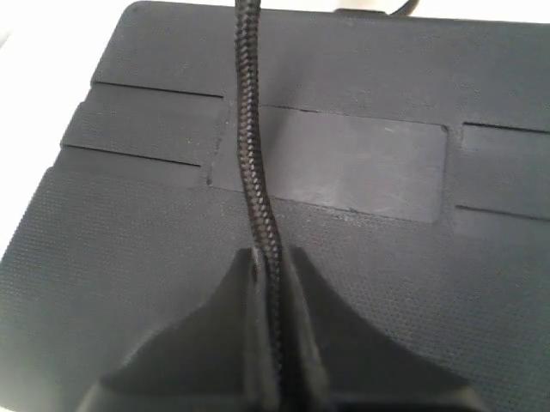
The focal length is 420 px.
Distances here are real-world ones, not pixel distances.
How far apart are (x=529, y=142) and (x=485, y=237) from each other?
42 millimetres

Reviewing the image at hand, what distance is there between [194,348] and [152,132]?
14.6 cm

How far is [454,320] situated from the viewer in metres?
0.14

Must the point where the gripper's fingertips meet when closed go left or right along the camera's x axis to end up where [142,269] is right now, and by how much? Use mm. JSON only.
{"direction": "left", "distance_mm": 53}

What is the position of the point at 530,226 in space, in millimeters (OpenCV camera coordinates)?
(91, 14, 151)

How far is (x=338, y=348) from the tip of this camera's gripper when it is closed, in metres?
0.05

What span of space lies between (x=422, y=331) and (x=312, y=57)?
4.91 inches

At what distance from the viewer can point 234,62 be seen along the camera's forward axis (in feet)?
0.66

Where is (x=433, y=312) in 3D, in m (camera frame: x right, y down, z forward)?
(0.054, 0.043, 0.144)

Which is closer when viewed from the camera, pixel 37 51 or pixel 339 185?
pixel 339 185

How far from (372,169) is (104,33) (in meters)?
0.25

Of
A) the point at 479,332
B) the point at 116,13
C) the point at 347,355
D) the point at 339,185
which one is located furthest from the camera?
the point at 116,13

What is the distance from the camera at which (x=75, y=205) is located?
0.614ft

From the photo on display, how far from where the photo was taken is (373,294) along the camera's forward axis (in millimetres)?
150

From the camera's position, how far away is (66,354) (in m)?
0.16

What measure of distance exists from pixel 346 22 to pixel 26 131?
231 millimetres

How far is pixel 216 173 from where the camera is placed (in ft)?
0.59

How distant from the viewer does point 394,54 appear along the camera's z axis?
188 millimetres

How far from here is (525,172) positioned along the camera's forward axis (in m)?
0.16

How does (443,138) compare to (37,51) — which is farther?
(37,51)

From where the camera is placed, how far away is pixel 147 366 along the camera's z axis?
2.41 inches

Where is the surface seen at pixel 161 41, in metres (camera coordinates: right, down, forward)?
(-0.058, -0.075, 0.219)

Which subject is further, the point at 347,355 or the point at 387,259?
the point at 387,259

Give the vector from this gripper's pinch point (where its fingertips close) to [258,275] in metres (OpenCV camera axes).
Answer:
(-0.005, -0.011, -0.022)

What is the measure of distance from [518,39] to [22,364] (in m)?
0.24

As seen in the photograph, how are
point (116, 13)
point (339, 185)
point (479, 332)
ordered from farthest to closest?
point (116, 13), point (339, 185), point (479, 332)

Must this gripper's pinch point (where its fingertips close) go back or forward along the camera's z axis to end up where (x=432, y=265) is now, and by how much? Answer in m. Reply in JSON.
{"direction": "forward", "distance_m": 0.031}
